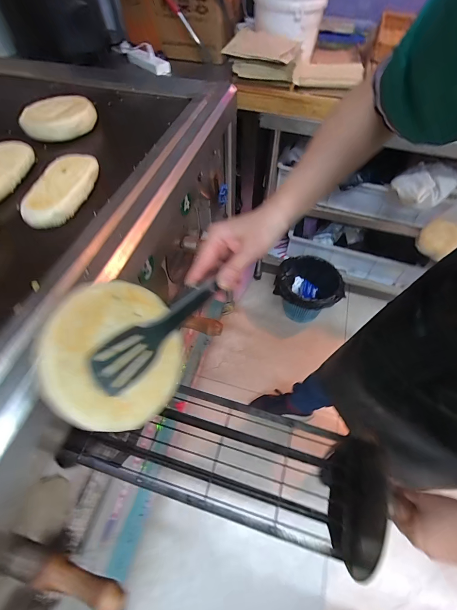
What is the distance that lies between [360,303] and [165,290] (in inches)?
41.93

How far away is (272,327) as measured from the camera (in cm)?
142.8

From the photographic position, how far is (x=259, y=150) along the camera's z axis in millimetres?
1029

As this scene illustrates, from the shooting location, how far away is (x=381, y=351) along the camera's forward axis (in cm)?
62.5

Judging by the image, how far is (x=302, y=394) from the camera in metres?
1.038

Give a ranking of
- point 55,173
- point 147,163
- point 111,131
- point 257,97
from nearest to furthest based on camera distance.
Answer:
point 55,173 < point 147,163 < point 111,131 < point 257,97

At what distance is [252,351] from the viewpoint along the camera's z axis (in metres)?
1.334

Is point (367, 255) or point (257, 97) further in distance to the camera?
point (367, 255)

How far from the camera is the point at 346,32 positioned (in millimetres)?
1044

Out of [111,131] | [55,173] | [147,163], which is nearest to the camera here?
[55,173]

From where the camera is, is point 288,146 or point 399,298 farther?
point 288,146

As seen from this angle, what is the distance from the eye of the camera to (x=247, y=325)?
1.407 meters

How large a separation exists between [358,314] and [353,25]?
1.112 meters

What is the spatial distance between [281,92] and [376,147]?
625 millimetres

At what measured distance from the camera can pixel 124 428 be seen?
0.774ft

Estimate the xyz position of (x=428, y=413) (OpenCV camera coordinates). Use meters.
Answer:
(0.369, 0.199, 0.542)

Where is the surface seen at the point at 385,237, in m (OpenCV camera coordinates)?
(0.710, -0.304, 1.329)

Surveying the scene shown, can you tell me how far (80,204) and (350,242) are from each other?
122.9 cm

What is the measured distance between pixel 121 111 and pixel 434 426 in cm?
85.1

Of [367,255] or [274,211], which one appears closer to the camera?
[274,211]

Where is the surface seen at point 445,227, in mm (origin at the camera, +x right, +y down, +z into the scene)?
(693, -249, 939)

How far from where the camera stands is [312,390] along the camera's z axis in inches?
40.26

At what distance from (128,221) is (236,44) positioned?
78.7 cm
